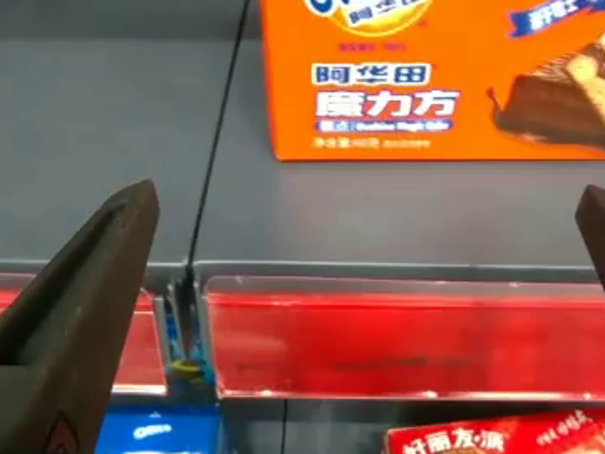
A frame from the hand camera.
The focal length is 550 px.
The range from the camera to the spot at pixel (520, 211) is 0.20 m.
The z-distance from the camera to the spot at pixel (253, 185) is 0.21 m.
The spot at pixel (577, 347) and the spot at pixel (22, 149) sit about 0.23 m from each other.
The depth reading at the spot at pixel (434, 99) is 0.19 m.
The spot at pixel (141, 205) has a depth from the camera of 0.11 m.
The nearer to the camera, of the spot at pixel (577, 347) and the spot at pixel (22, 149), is the spot at pixel (577, 347).
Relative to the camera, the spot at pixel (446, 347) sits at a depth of 0.19 m.
